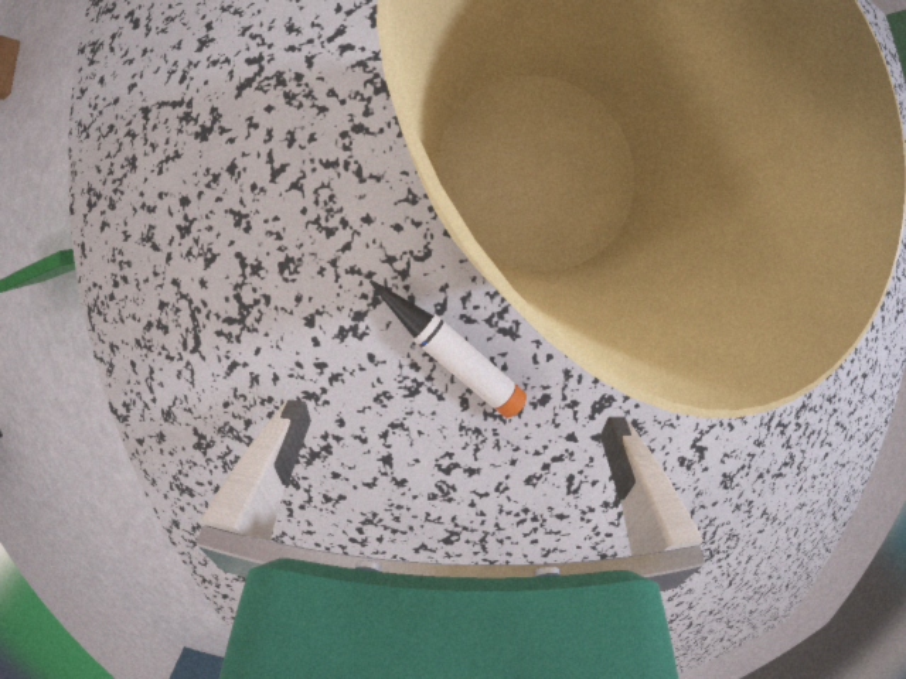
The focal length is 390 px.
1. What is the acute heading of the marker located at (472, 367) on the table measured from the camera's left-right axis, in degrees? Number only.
42
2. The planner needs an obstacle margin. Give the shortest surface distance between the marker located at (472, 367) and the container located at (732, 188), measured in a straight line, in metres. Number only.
0.04
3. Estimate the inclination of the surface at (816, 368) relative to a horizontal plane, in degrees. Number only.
89
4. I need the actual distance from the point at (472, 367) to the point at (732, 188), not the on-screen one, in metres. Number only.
0.15
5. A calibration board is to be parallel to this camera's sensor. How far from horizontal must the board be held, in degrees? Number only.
16
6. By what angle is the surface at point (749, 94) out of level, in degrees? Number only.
89
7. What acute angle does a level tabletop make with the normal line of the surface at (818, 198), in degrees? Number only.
1
